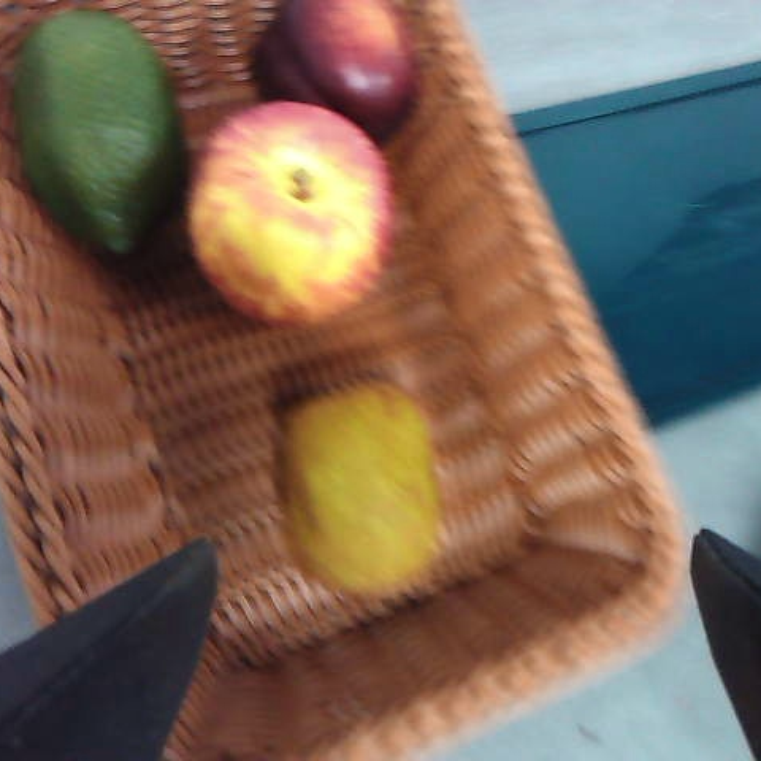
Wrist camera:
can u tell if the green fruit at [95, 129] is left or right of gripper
Left
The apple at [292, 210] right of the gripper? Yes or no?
No
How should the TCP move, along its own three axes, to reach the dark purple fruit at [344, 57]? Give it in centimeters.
Left by 4.1cm, up by 8.9cm, forward by 17.7cm
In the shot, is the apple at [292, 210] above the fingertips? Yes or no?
Yes
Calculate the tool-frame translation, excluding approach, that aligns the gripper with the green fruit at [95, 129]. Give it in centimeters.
Left by 12.0cm, up by 6.5cm
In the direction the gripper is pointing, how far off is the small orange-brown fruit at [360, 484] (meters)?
About 0.101m
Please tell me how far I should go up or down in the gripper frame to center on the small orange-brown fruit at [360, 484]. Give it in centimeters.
Down by 4.1cm
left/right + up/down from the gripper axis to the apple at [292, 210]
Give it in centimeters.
Left by 5.4cm, up by 4.2cm
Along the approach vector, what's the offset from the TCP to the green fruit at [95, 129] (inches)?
About 5.8in
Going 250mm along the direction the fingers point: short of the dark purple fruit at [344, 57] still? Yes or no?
No
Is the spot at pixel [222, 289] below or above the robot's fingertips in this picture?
Above
